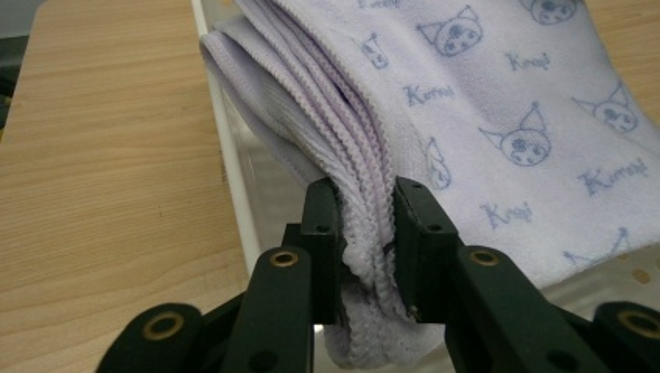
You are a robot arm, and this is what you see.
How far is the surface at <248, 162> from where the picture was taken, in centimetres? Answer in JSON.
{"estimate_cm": 23.9}
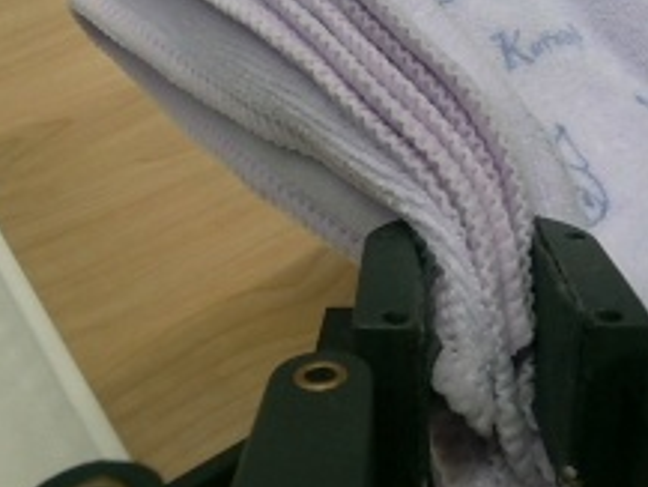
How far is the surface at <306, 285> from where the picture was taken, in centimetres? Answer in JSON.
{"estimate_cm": 28.6}
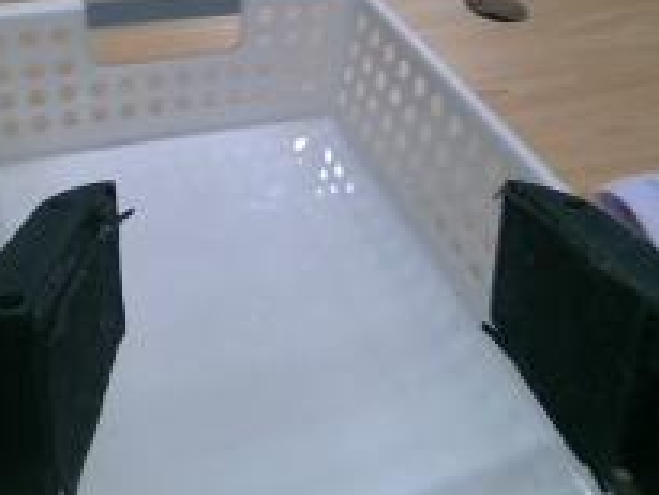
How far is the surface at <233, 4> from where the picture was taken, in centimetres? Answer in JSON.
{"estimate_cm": 33.9}
